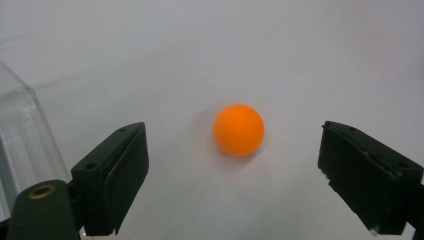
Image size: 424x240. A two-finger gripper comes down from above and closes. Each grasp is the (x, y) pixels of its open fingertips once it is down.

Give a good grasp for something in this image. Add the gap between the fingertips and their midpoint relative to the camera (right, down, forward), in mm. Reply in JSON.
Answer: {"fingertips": [[201, 118], [265, 157]], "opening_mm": 61, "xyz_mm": [17, 14, 177]}

